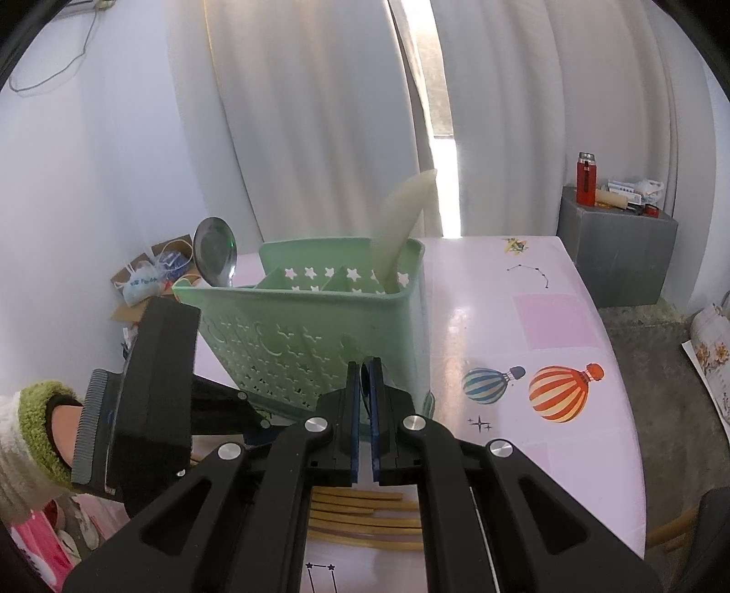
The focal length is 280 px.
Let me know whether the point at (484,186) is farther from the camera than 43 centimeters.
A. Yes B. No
A.
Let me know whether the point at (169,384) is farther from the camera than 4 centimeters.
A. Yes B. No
A.
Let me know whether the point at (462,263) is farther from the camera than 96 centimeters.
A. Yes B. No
B.
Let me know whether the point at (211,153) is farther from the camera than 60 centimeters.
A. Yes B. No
A.
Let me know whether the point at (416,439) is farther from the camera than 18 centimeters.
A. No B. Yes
A.
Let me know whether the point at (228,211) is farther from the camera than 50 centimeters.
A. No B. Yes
B.
